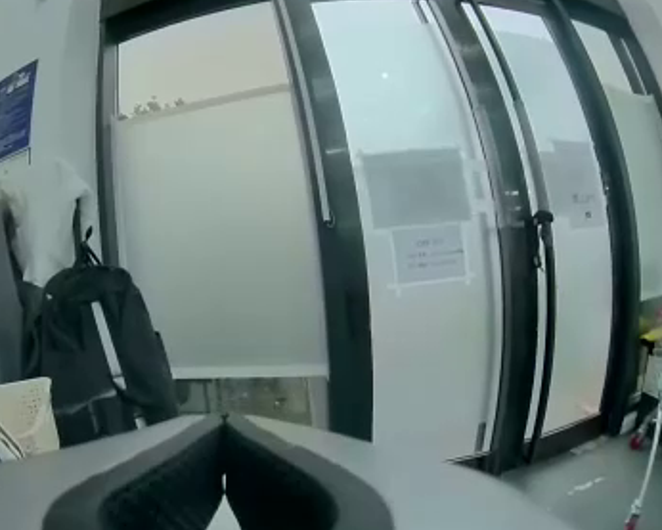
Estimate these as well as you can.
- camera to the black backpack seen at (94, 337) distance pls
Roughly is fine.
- 54 centimeters
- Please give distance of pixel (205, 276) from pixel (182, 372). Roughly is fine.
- 45 centimeters
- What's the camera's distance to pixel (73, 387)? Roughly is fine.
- 43 centimeters
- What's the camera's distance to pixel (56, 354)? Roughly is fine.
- 42 centimeters
